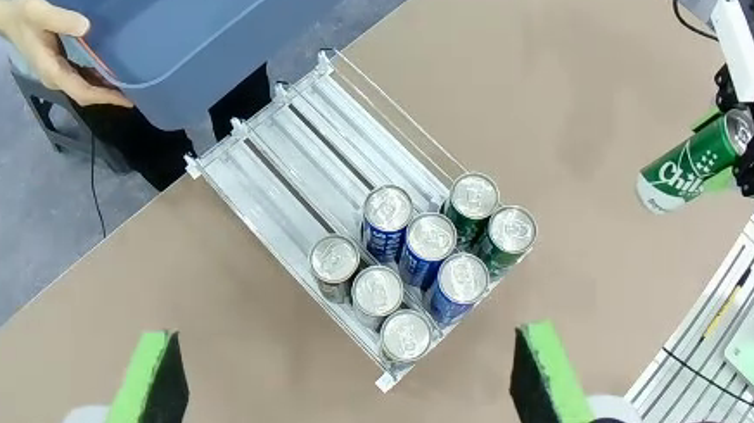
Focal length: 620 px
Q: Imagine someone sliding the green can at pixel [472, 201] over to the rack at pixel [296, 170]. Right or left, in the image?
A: Left
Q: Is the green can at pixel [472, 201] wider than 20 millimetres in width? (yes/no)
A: Yes
